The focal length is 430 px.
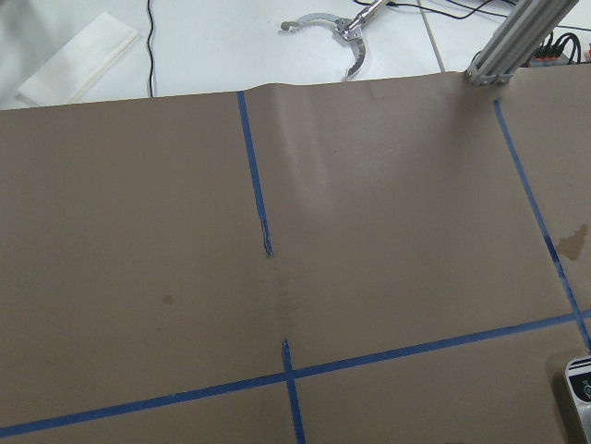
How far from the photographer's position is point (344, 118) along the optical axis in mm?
637

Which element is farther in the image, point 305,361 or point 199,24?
point 199,24

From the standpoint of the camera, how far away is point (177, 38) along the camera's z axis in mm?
775

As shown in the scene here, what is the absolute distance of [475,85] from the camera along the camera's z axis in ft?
2.246

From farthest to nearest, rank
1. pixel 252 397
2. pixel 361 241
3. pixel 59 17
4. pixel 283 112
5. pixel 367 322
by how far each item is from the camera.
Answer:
pixel 59 17 > pixel 283 112 > pixel 361 241 > pixel 367 322 > pixel 252 397

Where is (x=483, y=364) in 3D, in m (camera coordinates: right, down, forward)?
(0.237, 0.177, 0.542)

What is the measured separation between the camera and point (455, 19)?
2.874 ft

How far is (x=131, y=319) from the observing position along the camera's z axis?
19.99 inches

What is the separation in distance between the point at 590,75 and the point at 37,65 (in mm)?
936

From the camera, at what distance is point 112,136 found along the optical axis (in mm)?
583

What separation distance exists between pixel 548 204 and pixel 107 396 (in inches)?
25.25

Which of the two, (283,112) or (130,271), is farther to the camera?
(283,112)

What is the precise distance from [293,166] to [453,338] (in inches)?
12.18

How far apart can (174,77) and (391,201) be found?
17.09 inches

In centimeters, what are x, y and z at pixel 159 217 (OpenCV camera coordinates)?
(-17.6, -0.9, 55.3)

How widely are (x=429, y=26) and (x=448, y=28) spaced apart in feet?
0.127

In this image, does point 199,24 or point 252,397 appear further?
point 199,24

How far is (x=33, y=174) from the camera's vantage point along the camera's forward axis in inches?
21.70

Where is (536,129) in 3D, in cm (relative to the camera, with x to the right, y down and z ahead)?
(37.8, -15.0, 67.5)

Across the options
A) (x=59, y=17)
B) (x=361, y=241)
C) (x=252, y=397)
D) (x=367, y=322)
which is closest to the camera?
(x=252, y=397)

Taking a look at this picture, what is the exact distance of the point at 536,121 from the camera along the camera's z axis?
0.680 meters

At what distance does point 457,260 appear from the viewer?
1.920 feet

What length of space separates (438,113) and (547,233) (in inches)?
9.32
